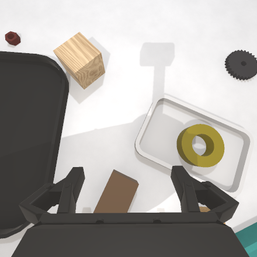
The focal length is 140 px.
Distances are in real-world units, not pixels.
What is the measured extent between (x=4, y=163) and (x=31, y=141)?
46 mm

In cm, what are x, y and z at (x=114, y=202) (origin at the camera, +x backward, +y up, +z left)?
(-17.4, -9.2, 1.7)

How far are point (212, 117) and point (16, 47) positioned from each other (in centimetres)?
35.9

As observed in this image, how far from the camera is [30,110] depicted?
8.47 inches

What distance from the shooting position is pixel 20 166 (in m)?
0.199

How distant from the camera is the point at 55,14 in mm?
255

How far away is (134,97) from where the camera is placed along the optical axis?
0.756 feet

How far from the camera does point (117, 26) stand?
0.256 metres

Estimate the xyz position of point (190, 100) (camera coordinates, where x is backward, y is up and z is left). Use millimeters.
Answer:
(-234, 48, -106)

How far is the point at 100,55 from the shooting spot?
0.192 metres

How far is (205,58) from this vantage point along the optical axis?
25.1 centimetres

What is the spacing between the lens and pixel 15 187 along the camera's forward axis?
0.635 ft

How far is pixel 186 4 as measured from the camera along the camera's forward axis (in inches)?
10.75

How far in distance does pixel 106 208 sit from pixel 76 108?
15.3 centimetres

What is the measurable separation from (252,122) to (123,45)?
259mm

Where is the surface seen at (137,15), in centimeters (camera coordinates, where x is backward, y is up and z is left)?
(-26.3, 22.5, -1.8)
